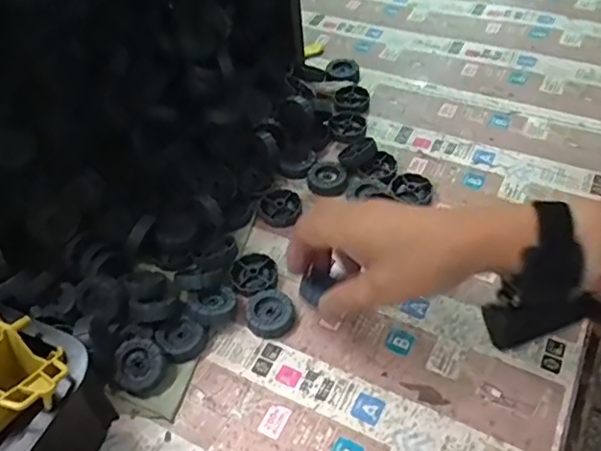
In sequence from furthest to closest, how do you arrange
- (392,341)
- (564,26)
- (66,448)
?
(564,26), (392,341), (66,448)

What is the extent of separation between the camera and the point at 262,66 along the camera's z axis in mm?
576

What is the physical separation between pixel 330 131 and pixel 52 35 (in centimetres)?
27.3

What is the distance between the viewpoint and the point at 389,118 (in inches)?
23.70

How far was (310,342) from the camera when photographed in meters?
0.443

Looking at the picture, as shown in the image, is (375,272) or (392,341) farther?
(392,341)

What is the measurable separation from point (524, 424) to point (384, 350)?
0.354ft

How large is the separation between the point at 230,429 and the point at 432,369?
15.2cm

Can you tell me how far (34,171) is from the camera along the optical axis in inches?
18.98

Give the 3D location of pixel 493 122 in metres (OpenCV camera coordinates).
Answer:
(0.198, -0.105, 0.582)

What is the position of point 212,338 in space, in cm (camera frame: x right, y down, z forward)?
(-6.9, 8.9, 45.1)

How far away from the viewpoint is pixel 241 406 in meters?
0.413

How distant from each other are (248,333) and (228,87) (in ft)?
0.805

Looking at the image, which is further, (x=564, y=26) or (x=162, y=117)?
(x=564, y=26)

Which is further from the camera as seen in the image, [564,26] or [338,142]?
[564,26]

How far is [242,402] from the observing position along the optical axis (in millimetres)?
415

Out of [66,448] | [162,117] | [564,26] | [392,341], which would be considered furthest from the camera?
[564,26]

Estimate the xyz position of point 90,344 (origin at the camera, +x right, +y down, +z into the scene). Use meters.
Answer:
(-0.146, 0.082, 0.396)

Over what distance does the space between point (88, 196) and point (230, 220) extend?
4.90 inches

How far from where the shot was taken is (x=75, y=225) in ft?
1.570

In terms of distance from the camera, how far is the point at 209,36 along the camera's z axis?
0.549 metres

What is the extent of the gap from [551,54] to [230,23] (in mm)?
348

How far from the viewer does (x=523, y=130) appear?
567mm
